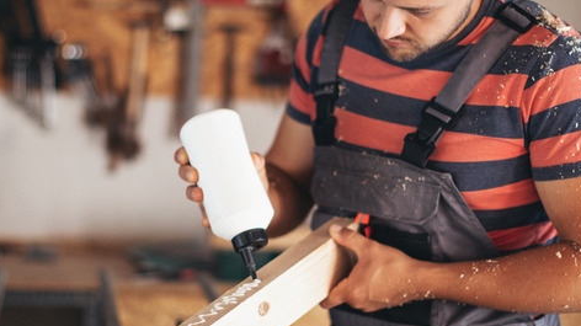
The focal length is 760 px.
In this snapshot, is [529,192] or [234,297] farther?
[529,192]

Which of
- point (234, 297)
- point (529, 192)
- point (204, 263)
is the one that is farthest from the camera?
point (204, 263)

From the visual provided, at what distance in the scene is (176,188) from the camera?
146 inches

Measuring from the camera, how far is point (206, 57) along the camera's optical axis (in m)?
3.63

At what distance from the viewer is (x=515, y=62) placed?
1.30 m

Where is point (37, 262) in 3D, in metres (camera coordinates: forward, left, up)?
(3.28, 1.12, -0.44)

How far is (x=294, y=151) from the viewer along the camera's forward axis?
5.40 ft

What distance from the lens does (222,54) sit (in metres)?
3.64

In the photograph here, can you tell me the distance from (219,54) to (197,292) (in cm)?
119

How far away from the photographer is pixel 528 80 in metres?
1.28

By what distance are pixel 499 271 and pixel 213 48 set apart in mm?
2560

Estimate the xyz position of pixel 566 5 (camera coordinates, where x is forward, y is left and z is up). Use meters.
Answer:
(3.83, -1.34, 0.77)

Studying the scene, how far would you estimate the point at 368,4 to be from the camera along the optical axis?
4.30 ft

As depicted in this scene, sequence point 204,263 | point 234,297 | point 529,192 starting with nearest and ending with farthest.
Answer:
point 234,297 < point 529,192 < point 204,263

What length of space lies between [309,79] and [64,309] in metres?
2.54

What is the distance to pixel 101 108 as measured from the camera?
11.6 feet

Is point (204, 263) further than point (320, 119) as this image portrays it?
Yes

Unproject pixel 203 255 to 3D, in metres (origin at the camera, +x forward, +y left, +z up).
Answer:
(3.46, 0.40, -0.42)

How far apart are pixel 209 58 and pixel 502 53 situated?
245cm

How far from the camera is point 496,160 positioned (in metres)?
1.32

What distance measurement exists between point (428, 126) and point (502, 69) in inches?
6.0

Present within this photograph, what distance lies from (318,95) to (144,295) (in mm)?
1796
